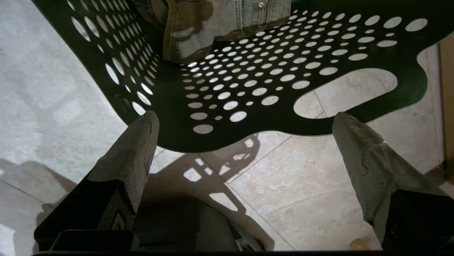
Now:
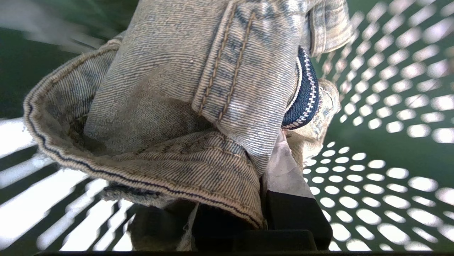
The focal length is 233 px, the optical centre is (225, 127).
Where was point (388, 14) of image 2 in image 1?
out of view
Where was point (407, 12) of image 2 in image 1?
out of view
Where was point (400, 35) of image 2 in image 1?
out of view
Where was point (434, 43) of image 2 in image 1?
out of view
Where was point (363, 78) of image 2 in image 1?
out of view
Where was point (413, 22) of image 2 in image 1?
out of view
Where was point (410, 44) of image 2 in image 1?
out of view
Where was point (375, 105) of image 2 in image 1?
out of view
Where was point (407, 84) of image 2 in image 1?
out of view
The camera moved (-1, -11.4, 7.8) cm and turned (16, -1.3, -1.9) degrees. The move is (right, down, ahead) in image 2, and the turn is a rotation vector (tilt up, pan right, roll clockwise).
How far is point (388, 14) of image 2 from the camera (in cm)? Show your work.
Match in image 1: out of view, so can't triangulate
Depth by eye ≈ 25.0 cm
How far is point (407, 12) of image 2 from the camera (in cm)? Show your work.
Match in image 1: out of view, so can't triangulate
Depth by eye ≈ 23.4 cm
